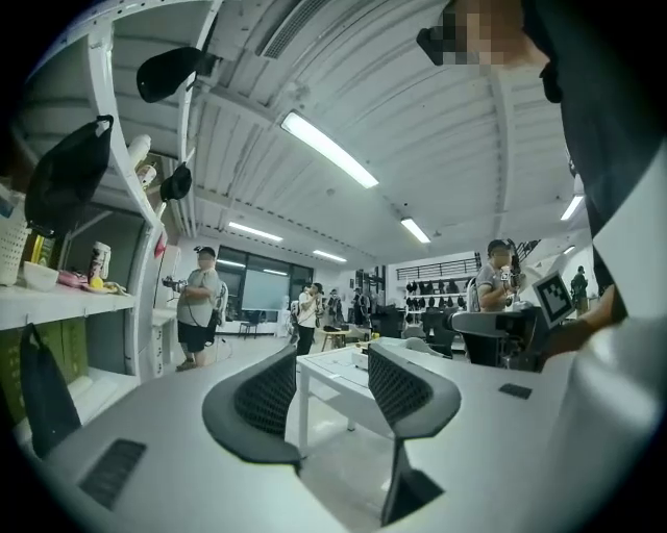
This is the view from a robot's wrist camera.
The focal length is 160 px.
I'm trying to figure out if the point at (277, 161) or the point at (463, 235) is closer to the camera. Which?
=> point at (277, 161)
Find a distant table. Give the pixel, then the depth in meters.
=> (330, 366), 0.8 metres
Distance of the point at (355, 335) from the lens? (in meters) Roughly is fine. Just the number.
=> 2.8
